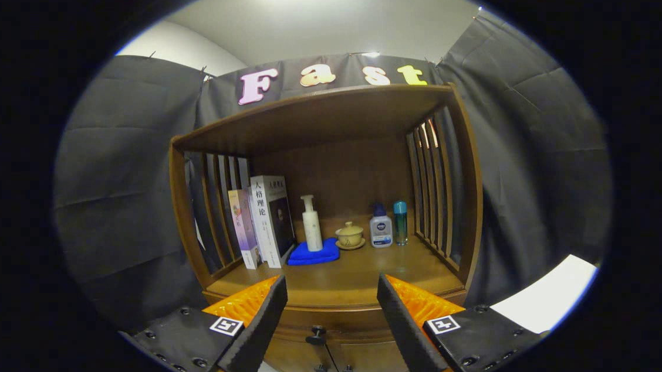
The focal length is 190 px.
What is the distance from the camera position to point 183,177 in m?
0.329

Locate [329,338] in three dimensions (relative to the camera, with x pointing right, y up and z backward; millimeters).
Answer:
(-5, -328, -251)

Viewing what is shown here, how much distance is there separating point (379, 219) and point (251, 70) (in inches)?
61.66

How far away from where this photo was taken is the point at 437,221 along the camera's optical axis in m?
0.381

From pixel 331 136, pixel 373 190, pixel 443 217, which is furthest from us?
pixel 373 190

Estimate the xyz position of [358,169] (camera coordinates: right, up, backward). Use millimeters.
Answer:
(88, 60, -603)

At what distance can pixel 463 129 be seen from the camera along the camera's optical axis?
240mm

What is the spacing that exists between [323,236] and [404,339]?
569 mm

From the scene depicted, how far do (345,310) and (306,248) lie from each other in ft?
0.914

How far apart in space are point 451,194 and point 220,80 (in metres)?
1.723

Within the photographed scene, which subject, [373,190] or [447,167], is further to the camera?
[373,190]

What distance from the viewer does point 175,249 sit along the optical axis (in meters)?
0.641

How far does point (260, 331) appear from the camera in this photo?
6.2 cm

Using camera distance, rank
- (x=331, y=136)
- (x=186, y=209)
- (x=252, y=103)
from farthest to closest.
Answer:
(x=252, y=103) → (x=331, y=136) → (x=186, y=209)

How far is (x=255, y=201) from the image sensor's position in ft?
1.442

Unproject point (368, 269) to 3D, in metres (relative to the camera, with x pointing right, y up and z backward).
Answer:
(0.082, -0.211, -0.382)

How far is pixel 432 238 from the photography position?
0.421 metres

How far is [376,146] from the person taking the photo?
0.594 meters

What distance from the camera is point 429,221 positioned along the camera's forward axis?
16.71 inches

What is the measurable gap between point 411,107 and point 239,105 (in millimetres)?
1228

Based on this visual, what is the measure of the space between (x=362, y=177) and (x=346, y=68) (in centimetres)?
118.8

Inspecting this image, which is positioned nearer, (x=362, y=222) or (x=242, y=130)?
(x=242, y=130)

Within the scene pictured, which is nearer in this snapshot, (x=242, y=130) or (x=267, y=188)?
(x=242, y=130)
